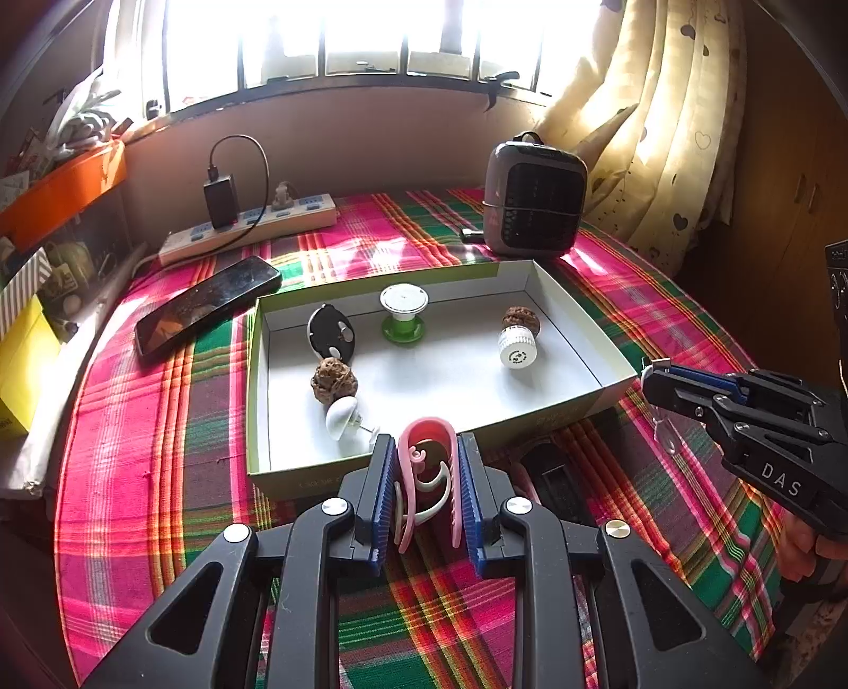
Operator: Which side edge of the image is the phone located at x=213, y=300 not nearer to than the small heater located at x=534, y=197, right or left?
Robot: right
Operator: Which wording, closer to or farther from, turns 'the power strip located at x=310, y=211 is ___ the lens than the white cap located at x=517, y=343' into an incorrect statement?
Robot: closer to
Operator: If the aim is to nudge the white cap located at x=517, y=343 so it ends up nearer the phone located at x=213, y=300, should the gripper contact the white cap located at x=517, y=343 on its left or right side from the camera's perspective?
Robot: right
